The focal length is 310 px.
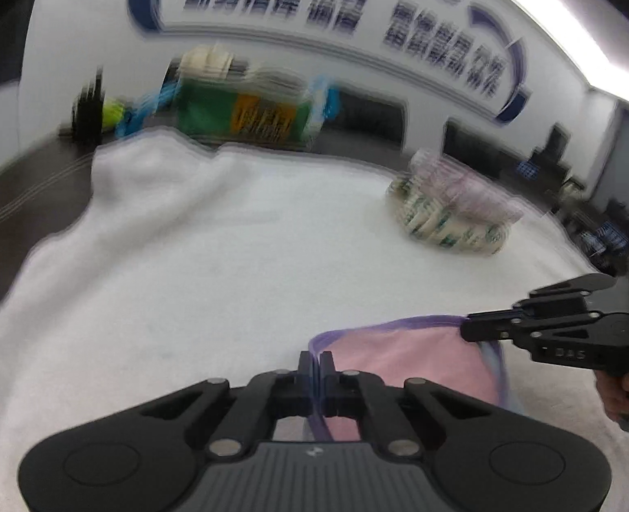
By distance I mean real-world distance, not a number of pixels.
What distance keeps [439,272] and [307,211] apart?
0.176 metres

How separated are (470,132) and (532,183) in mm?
1318

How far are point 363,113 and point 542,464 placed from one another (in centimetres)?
172.1

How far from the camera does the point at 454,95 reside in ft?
8.056

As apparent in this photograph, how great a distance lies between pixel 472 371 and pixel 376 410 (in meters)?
0.180

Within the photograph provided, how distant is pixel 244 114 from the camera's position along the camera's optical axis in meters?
0.540

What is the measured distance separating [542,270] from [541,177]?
254.0 centimetres

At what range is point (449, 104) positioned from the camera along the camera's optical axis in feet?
8.227

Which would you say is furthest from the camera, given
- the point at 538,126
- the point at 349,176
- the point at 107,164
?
the point at 538,126

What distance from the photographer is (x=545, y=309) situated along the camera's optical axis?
19.8cm

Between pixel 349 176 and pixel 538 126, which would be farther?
pixel 538 126

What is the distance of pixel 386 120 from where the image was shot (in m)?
1.558

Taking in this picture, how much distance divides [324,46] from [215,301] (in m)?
2.536

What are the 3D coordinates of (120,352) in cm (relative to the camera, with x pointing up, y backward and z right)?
(-5.8, -15.7, -12.4)

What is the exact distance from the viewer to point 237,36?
1.859 m

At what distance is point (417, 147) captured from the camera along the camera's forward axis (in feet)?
9.012

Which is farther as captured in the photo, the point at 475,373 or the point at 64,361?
the point at 475,373

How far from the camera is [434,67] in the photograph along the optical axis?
2269mm

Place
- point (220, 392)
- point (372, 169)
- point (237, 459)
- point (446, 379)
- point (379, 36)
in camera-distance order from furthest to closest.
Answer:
point (379, 36) → point (372, 169) → point (446, 379) → point (220, 392) → point (237, 459)

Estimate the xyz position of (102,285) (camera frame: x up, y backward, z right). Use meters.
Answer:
(-0.019, -0.196, -0.167)

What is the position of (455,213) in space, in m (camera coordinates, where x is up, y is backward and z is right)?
(0.059, -0.367, 0.185)

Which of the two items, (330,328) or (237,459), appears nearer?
(237,459)

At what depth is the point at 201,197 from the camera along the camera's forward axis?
31.3 centimetres
